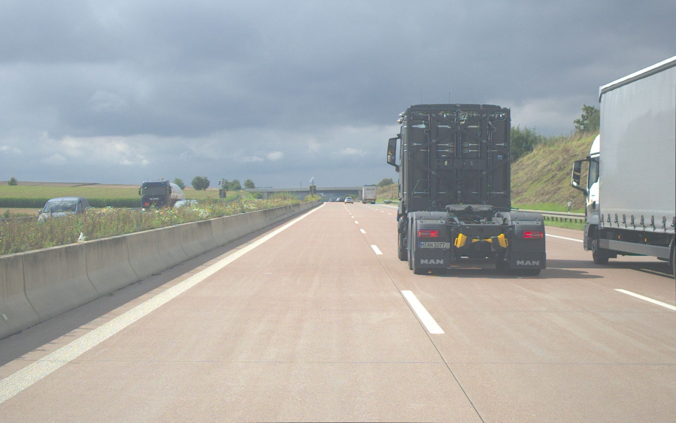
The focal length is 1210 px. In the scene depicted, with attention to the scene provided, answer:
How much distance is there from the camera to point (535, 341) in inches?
503

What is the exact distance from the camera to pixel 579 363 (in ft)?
36.4

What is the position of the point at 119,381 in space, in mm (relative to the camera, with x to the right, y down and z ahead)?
(-1762, 1412, 9847)

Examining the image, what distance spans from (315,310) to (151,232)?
737cm

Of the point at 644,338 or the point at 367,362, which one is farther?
the point at 644,338

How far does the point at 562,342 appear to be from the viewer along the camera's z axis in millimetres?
12821

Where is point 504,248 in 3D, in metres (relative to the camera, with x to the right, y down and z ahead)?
(3.10, 0.75, 22.19)

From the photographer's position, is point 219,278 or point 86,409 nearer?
point 86,409

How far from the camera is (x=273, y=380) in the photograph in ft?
32.4

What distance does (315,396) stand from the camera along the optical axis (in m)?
9.25

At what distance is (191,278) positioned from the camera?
21.7 meters

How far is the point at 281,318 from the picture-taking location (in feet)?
49.1

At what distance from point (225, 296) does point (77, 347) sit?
6.21 meters

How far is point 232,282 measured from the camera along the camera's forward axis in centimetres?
2069

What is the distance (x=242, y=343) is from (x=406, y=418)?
14.3 ft

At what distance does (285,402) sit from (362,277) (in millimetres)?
13646

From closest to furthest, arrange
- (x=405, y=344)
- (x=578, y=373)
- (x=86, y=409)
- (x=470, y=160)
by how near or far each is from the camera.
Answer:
(x=86, y=409), (x=578, y=373), (x=405, y=344), (x=470, y=160)

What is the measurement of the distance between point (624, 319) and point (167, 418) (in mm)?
8390

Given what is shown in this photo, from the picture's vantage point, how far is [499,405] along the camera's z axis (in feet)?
29.1

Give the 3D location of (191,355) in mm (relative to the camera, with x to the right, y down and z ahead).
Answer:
(-1382, 1403, 11509)

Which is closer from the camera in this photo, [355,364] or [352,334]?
[355,364]

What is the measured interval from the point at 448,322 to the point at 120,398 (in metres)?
6.33

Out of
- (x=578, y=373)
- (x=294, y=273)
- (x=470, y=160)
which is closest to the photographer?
(x=578, y=373)
